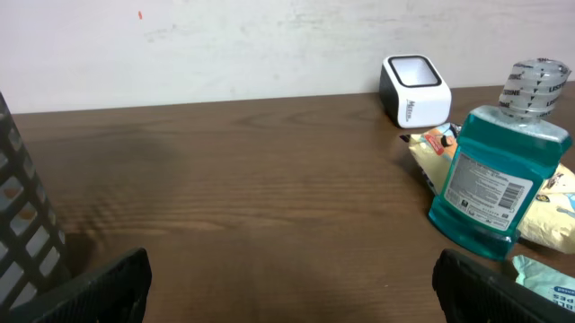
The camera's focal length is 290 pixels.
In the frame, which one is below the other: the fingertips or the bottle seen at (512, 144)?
The fingertips
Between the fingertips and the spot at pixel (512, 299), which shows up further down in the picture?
The spot at pixel (512, 299)
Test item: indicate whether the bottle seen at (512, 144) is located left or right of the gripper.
Right
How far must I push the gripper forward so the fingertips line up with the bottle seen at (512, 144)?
5.3 inches
